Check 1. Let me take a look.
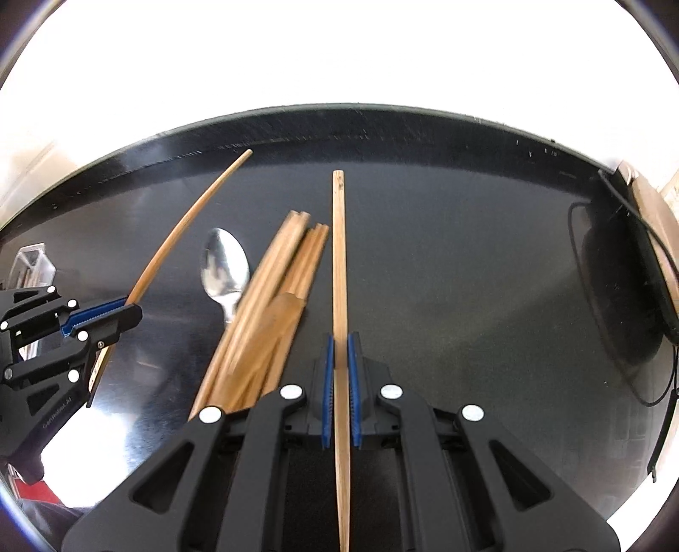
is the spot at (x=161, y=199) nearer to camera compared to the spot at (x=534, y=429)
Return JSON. {"value": false}
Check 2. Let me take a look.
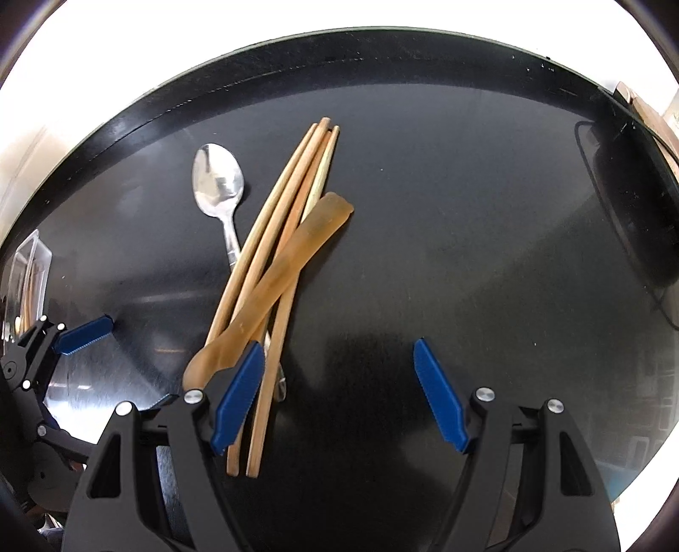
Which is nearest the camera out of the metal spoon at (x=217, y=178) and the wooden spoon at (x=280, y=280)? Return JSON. {"value": "wooden spoon"}
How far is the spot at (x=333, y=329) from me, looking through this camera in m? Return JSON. {"value_m": 0.131}
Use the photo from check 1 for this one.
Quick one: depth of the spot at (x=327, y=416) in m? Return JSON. {"value_m": 0.073}
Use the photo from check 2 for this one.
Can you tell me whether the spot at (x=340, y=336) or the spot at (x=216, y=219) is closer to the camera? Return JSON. {"value": "spot at (x=340, y=336)"}
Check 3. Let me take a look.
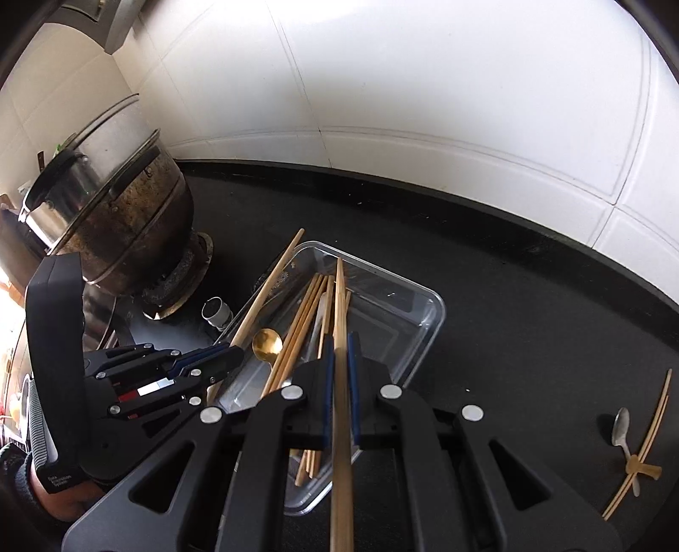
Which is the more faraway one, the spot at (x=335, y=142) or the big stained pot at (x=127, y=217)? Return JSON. {"value": "spot at (x=335, y=142)"}
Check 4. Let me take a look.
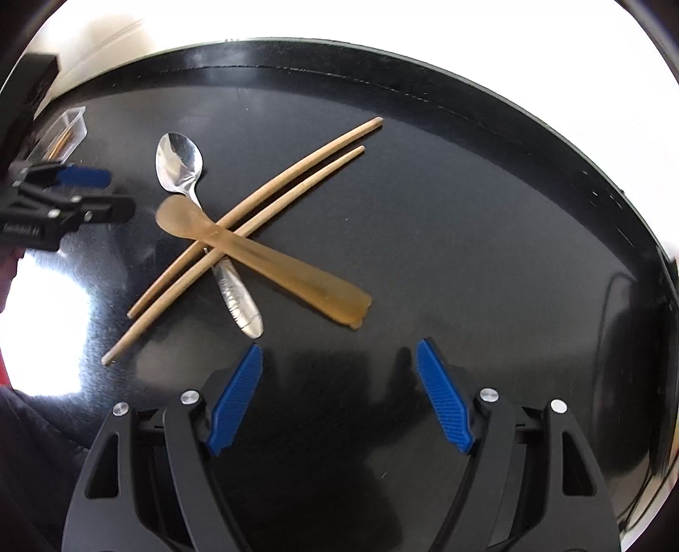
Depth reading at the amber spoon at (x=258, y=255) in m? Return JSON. {"value_m": 0.131}
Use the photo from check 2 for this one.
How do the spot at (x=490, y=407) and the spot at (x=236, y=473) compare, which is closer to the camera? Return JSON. {"value": "spot at (x=490, y=407)"}
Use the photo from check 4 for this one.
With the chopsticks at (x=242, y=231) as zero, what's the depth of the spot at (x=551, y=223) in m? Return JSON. {"value_m": 0.023}
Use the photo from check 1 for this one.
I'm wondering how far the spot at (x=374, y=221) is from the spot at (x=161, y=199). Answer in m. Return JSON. {"value_m": 0.221}
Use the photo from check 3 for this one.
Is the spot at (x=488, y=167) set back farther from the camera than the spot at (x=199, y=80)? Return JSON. {"value": false}
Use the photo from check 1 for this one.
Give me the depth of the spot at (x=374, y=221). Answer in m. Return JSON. {"value_m": 0.195}
